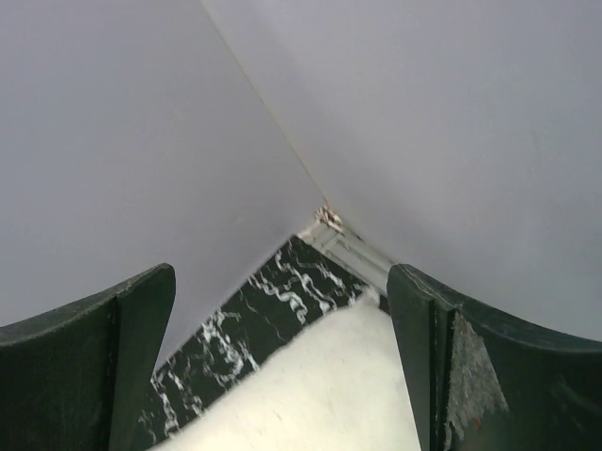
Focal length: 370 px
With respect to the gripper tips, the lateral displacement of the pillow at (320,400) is 2.5 cm to the right.
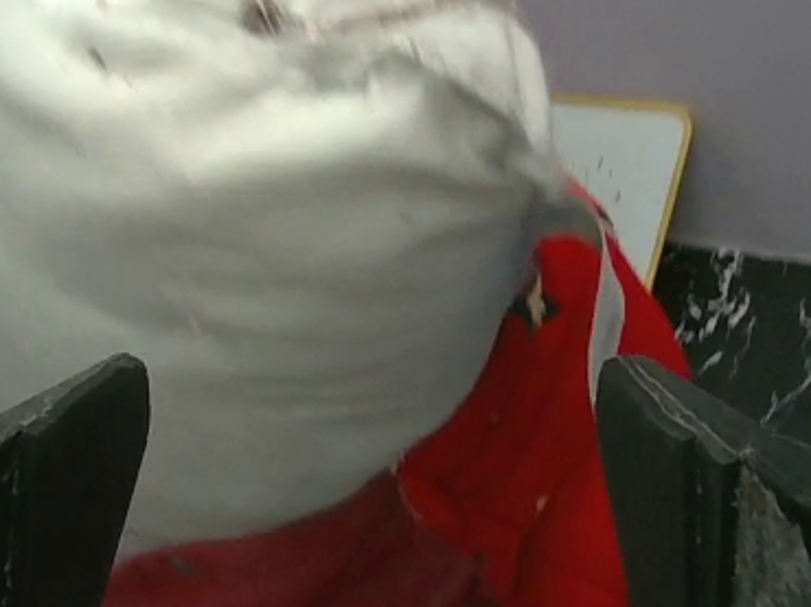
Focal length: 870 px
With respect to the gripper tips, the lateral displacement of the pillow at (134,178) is 5.1 cm to the left.
